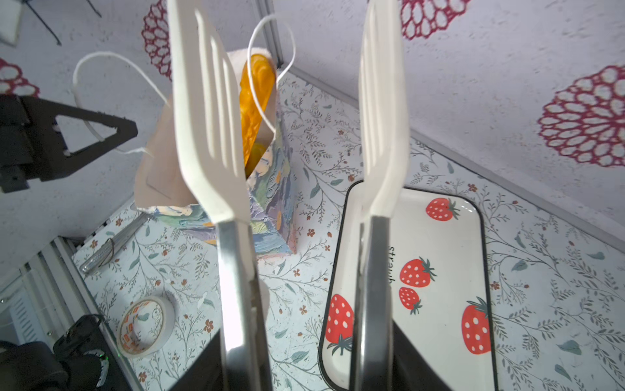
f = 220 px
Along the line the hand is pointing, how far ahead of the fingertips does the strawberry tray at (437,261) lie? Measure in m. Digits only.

0.246

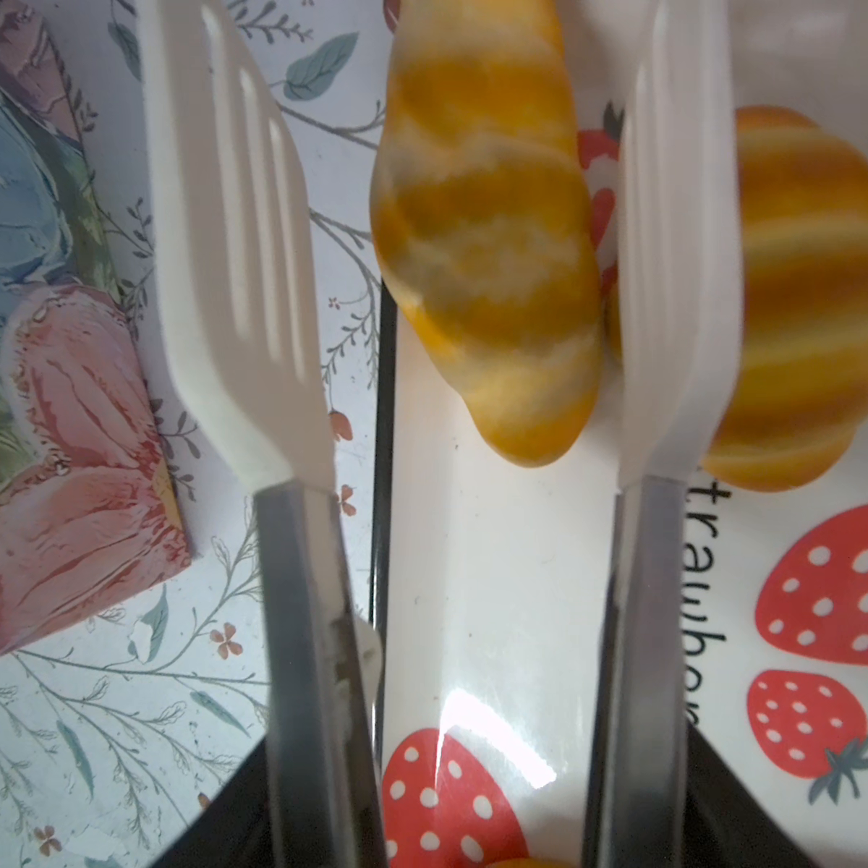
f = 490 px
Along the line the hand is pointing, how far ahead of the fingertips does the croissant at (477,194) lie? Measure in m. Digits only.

0.065

